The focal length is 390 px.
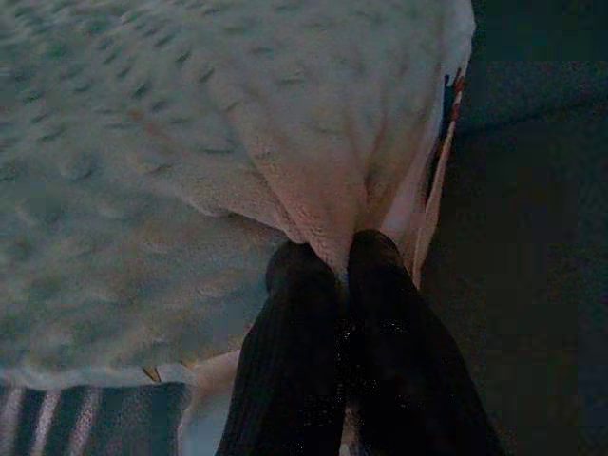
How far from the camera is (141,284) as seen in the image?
0.332 feet

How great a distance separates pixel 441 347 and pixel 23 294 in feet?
0.36

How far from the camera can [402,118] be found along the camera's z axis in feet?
0.39

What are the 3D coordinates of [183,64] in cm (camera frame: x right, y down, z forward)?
(-3.9, -5.2, 12.4)

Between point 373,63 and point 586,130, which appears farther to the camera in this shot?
point 586,130

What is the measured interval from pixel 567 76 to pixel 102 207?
0.20 metres

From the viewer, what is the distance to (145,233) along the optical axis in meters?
0.10

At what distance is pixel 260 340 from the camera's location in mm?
62

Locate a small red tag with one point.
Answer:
(458,85)

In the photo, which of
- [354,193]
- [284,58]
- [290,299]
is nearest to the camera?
[290,299]

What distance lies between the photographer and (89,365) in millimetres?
100

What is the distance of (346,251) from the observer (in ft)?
0.26

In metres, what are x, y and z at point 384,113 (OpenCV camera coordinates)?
(0.024, -0.033, 0.114)

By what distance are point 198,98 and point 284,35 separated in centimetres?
3.3

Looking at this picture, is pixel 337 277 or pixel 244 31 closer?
pixel 337 277

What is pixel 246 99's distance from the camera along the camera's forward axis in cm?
10.7

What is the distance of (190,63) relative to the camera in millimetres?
123
